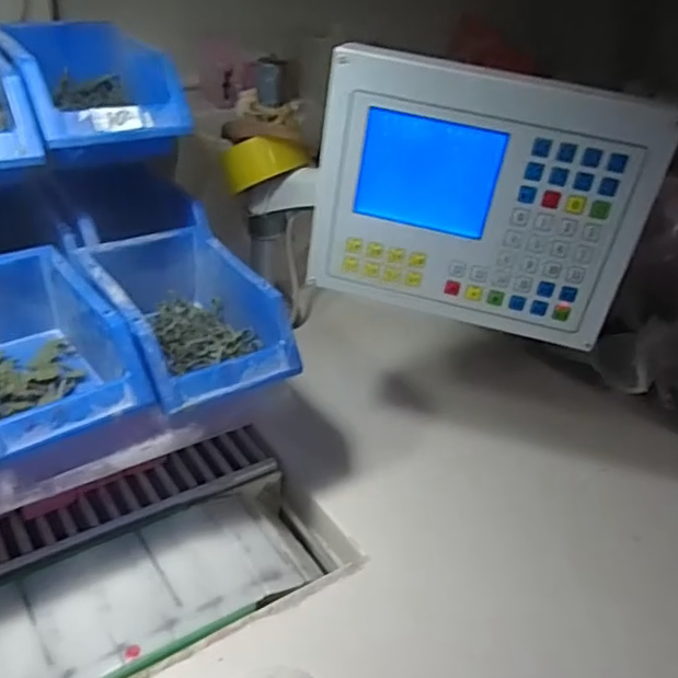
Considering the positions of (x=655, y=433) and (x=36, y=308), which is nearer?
(x=36, y=308)

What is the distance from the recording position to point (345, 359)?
2.581 ft

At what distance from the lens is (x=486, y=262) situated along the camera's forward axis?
1.743ft

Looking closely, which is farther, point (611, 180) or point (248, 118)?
point (248, 118)

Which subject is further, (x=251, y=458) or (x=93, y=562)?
(x=251, y=458)

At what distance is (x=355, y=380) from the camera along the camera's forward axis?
756 mm

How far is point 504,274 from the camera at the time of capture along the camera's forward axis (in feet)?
1.748

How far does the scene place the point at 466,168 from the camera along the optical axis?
0.507 meters

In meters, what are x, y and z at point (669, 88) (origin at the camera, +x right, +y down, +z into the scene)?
(0.657, -0.494, 1.354)

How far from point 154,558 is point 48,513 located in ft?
0.367

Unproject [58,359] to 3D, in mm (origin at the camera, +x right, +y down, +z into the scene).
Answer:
(-237, 18, 551)

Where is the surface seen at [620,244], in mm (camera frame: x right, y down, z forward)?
(213, -70, 505)

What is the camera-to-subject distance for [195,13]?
3.256 feet

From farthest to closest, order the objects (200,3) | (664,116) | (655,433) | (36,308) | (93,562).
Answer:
(200,3) > (655,433) > (36,308) > (93,562) > (664,116)

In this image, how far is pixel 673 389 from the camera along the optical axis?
0.735 m

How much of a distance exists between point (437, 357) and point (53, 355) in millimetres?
428

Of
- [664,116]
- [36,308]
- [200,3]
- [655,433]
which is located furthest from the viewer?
[200,3]

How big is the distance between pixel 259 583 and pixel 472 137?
37.9cm

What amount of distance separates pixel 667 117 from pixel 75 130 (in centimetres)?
43.8

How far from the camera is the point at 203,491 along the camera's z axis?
592mm

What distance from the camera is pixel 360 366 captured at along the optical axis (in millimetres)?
777

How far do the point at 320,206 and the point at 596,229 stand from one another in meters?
0.215

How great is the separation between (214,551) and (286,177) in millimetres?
412
